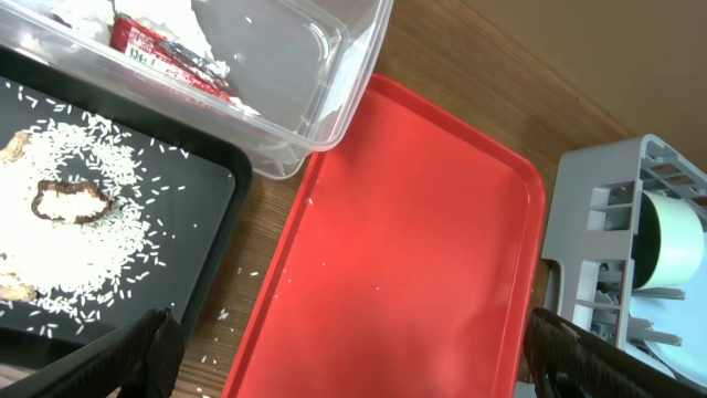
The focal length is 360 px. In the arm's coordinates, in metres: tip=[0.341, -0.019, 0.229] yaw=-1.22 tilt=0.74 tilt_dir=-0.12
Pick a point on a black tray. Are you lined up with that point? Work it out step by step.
Black tray: pixel (217, 176)
Where the gripper would land if lowered vertically: (246, 285)
Gap right in the image ≈ -0.031 m
Gap up in the image ≈ 0.095 m
Image right, in the arm's axes = (cos(yaw), sin(yaw)) = (cos(-1.22), sin(-1.22)) = (0.344, -0.939)
Image up, in the arm's axes = (-sin(yaw), cos(yaw)) = (0.939, 0.344)
Move = gap right × image right + gap up × image up = -0.031 × (0.344, -0.939) + 0.095 × (0.939, 0.344) = (0.079, 0.062) m
Goal = tip + move = (0.341, -0.019) + (0.079, 0.062) = (0.420, 0.043) m
Length of the move = √(0.079² + 0.062²) = 0.100 m
Lined up (within 0.02 m)? 0.100 ≥ 0.02, so no
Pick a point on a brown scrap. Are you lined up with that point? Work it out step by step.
Brown scrap: pixel (64, 188)
Where the gripper would land if lowered vertically: (246, 285)
Gap right in the image ≈ -0.132 m
Gap up in the image ≈ 0.068 m
Image right, in the arm's axes = (cos(yaw), sin(yaw)) = (cos(-1.22), sin(-1.22)) = (0.344, -0.939)
Image up, in the arm's axes = (-sin(yaw), cos(yaw)) = (0.939, 0.344)
Move = gap right × image right + gap up × image up = -0.132 × (0.344, -0.939) + 0.068 × (0.939, 0.344) = (0.018, 0.147) m
Goal = tip + move = (0.341, -0.019) + (0.018, 0.147) = (0.359, 0.128) m
Length of the move = √(0.018² + 0.147²) = 0.148 m
Lined up (within 0.02 m)? 0.148 ≥ 0.02, so no
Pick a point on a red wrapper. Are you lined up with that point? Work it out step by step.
Red wrapper: pixel (136, 40)
Where the gripper would land if lowered vertically: (246, 285)
Gap right in the image ≈ -0.099 m
Gap up in the image ≈ 0.184 m
Image right, in the arm's axes = (cos(yaw), sin(yaw)) = (cos(-1.22), sin(-1.22)) = (0.344, -0.939)
Image up, in the arm's axes = (-sin(yaw), cos(yaw)) = (0.939, 0.344)
Move = gap right × image right + gap up × image up = -0.099 × (0.344, -0.939) + 0.184 × (0.939, 0.344) = (0.139, 0.156) m
Goal = tip + move = (0.341, -0.019) + (0.139, 0.156) = (0.480, 0.137) m
Length of the move = √(0.139² + 0.156²) = 0.209 m
Lined up (within 0.02 m)? 0.209 ≥ 0.02, so no
